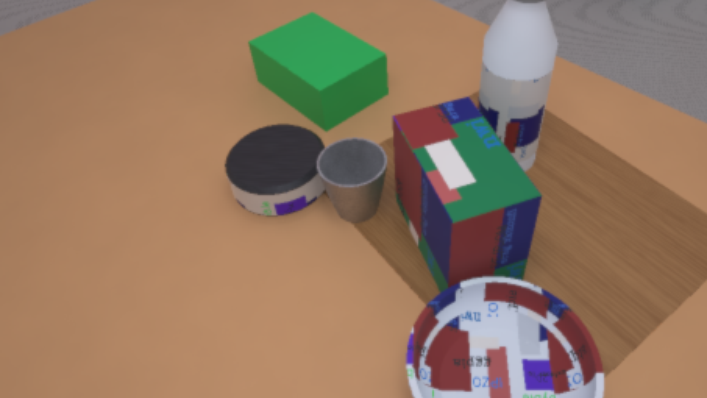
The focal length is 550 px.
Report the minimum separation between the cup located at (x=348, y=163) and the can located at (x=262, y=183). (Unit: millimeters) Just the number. 9
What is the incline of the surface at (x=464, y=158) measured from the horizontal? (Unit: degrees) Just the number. 0
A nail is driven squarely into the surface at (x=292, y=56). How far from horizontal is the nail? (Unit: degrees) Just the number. 90
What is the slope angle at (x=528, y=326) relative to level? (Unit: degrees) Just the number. 40
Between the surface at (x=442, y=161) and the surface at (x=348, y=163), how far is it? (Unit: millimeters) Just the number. 118
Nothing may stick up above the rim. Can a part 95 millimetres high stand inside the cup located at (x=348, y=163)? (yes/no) no
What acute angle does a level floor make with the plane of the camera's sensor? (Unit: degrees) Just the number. 42
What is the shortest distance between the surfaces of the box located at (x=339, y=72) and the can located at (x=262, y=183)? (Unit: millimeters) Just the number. 32
